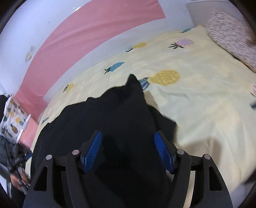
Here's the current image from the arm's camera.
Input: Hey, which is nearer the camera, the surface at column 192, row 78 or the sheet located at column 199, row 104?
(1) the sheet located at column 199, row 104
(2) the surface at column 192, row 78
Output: 1
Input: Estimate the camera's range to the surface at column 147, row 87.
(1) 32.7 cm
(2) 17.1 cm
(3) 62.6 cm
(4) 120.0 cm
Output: 1
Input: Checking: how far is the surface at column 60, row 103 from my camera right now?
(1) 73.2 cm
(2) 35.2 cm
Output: 1
